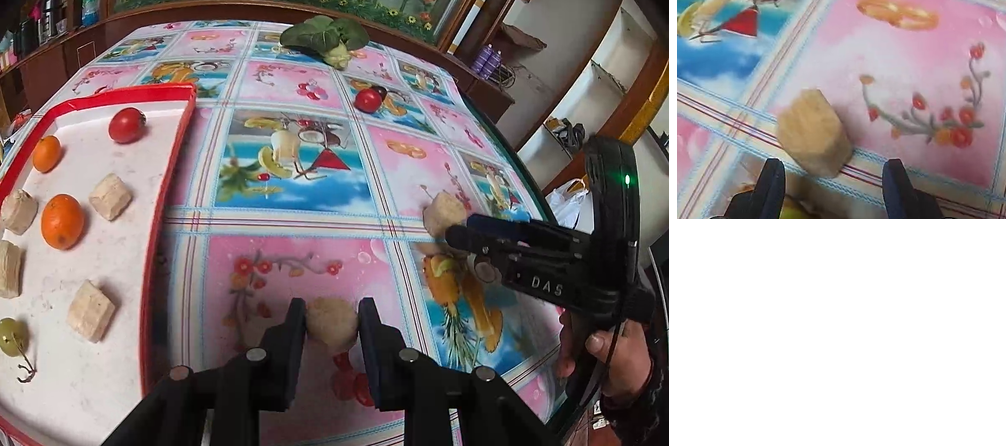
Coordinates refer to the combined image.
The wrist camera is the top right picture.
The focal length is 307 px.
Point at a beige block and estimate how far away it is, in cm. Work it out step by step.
Position in the image: (816, 131)
Edge pixels: (793, 158), (838, 115)
Size in the image = sqrt((838 - 793)^2 + (158 - 115)^2) = 62 px
Physical size ≈ 2.5 cm
Depth = focal length * physical size / size in the image = 307 * 2.5 / 62 = 12.4 cm
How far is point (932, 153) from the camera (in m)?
0.141
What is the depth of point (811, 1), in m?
0.208
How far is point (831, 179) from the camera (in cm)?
14.0
